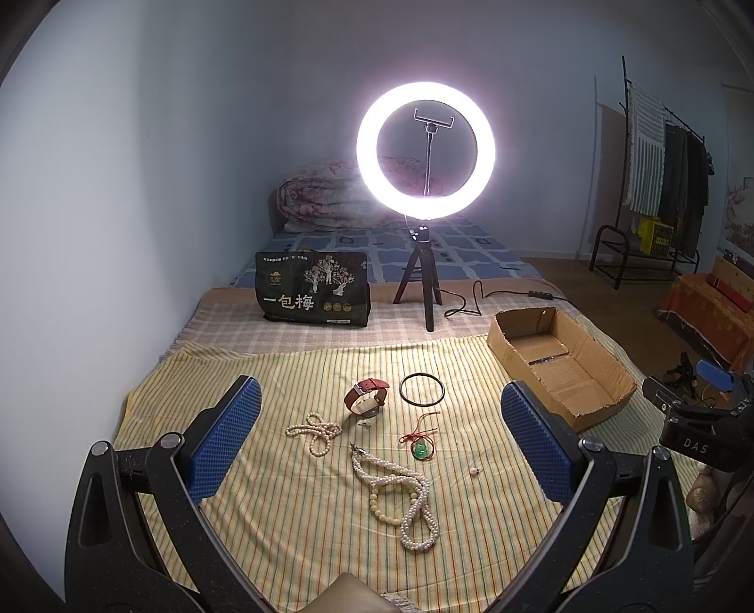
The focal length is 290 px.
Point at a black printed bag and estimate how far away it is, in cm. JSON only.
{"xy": [299, 286], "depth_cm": 56.5}
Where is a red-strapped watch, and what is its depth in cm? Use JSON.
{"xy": [365, 409], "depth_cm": 38.5}
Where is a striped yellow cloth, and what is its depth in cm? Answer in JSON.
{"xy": [289, 511], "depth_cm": 24.7}
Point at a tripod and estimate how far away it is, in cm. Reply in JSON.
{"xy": [422, 254], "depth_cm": 56.3}
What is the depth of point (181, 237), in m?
0.54
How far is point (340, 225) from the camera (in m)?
1.27
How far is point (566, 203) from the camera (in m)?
1.76
